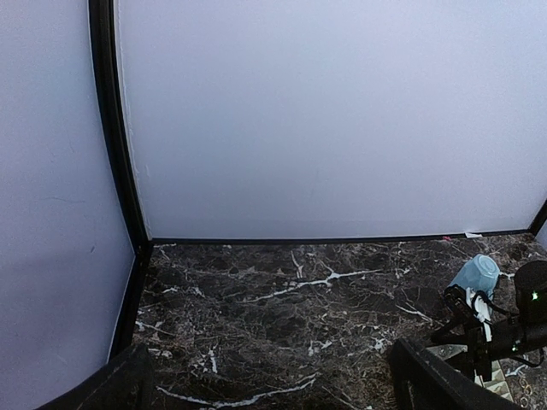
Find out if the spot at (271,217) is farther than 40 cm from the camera yes
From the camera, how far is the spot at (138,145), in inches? 18.9 in
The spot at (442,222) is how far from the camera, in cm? 65.2 cm
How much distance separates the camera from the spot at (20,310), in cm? 20.9 cm
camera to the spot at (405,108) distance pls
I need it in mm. 471 mm
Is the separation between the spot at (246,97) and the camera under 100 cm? yes
